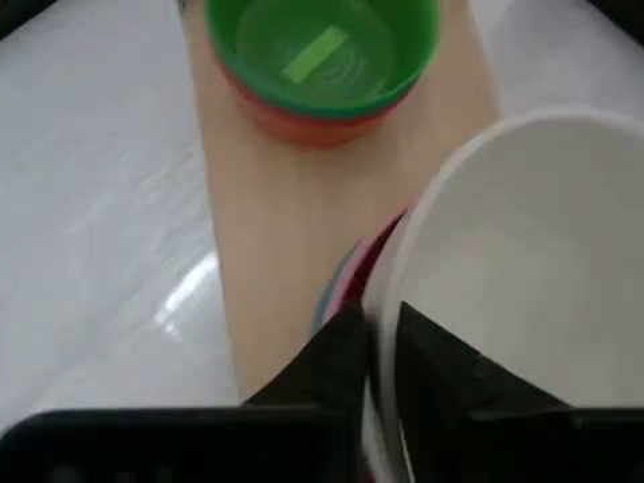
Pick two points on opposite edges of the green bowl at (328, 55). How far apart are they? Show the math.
Physical size ≈ 10.3 cm
Opposite edges: (220, 59), (428, 59)
Apparent size = 428 - 220 = 208 px
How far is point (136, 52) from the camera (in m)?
0.412
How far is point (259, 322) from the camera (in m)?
0.239
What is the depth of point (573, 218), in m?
0.153
